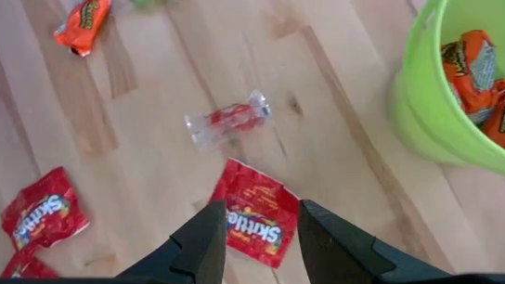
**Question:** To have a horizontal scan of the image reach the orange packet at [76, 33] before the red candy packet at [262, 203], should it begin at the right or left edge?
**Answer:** Left.

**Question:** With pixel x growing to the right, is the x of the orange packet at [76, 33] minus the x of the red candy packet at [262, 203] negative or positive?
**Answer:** Negative.

